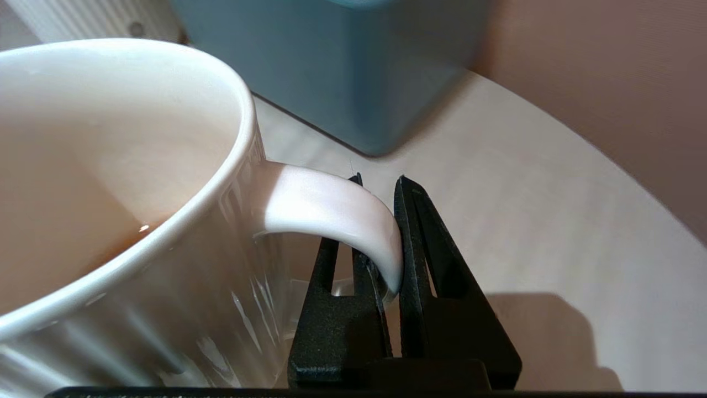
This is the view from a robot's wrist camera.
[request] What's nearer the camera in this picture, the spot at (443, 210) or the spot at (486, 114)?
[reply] spot at (443, 210)
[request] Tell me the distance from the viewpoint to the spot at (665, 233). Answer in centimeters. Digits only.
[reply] 15.5
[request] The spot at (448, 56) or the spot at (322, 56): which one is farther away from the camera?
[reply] spot at (448, 56)
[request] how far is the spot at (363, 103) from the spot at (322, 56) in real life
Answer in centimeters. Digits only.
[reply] 2.8
